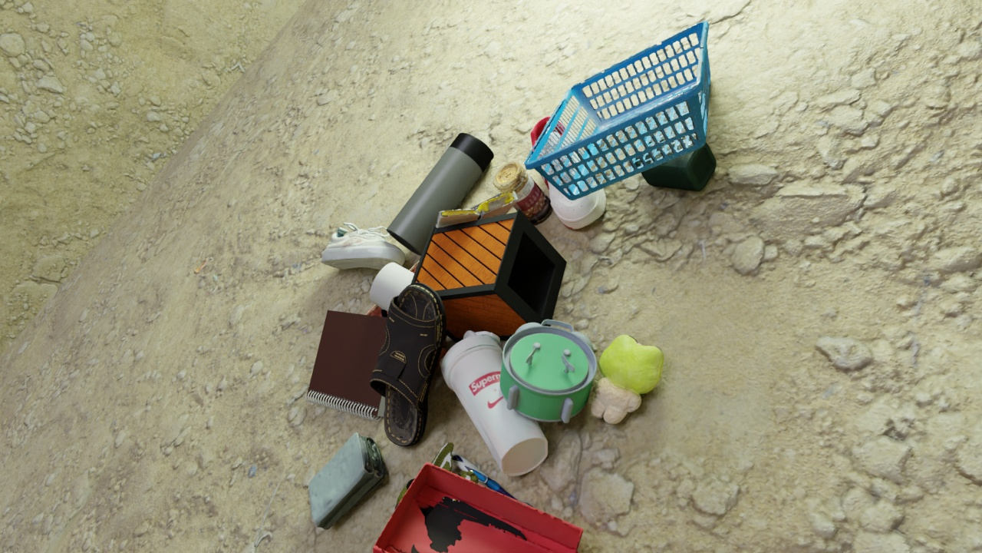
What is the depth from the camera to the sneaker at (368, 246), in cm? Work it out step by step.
Edges: (321, 253), (404, 255)
Real size parallel to the image plane ~ 16.6 cm
Apparent size = sqrt((404 - 321)**2 + (255 - 253)**2) = 83 px
Focal length ~ 700 px
Distance = focal length * real size / apparent size = 700 * 16.6 / 83 = 140.0 cm
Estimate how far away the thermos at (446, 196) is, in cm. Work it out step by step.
Edges: (481, 141), (402, 245)
Real size parallel to the image plane ~ 25.1 cm
Apparent size = sqrt((481 - 402)**2 + (245 - 141)**2) = 131 px
Distance = focal length * real size / apparent size = 700 * 25.1 / 131 = 134.1 cm
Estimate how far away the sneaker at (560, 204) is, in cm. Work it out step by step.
Edges: (530, 131), (597, 220)
Real size parallel to the image plane ~ 18.4 cm
Apparent size = sqrt((597 - 530)**2 + (220 - 131)**2) = 111 px
Distance = focal length * real size / apparent size = 700 * 18.4 / 111 = 116.0 cm
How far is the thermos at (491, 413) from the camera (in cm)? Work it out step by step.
Edges: (465, 332), (530, 472)
Real size parallel to the image plane ~ 21.4 cm
Apparent size = sqrt((530 - 465)**2 + (472 - 332)**2) = 154 px
Distance = focal length * real size / apparent size = 700 * 21.4 / 154 = 97.3 cm
